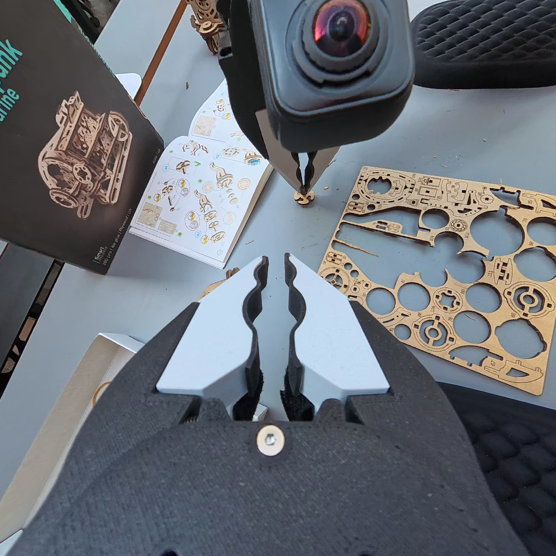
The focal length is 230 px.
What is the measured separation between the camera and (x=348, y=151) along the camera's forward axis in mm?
266

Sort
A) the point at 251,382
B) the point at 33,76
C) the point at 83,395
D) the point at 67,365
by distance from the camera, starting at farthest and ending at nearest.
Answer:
1. the point at 67,365
2. the point at 83,395
3. the point at 33,76
4. the point at 251,382

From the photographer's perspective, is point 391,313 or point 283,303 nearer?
point 391,313

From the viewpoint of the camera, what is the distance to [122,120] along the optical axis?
0.258 meters

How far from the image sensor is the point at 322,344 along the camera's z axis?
7.7 cm

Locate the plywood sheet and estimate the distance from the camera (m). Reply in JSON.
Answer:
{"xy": [451, 270], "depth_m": 0.206}

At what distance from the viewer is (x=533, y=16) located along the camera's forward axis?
0.252 metres

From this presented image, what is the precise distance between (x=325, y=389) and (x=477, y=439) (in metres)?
0.166

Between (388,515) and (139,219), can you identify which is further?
(139,219)

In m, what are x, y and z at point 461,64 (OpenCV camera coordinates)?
(0.196, -0.229, 0.250)

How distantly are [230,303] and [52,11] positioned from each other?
0.291m

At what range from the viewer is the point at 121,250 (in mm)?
283

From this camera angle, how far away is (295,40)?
0.189 ft

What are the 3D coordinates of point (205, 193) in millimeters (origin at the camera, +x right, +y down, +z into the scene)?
(-84, -98, 270)

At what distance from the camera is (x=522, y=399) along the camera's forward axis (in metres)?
0.170

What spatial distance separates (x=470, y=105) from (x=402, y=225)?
0.164m

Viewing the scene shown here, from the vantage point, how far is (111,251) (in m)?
0.276
